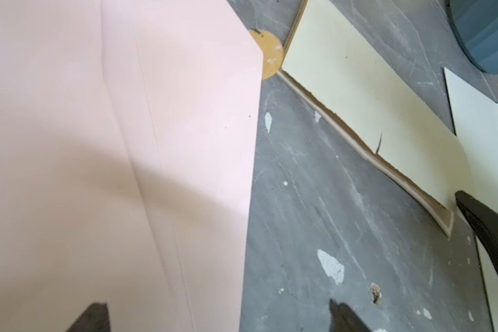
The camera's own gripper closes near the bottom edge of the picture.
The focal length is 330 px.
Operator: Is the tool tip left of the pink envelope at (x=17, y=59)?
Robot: no
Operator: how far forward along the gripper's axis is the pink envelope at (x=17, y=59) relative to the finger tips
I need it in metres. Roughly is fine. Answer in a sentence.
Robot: For the fingertips to be even with the pink envelope at (x=17, y=59), the arm must advance 0.06 m.
